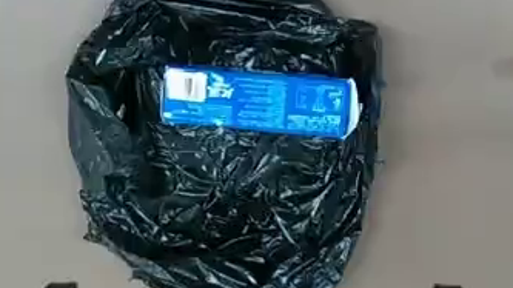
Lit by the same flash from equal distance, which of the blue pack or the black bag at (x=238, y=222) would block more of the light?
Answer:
The black bag.
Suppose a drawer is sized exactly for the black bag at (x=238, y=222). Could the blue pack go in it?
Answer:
Yes.
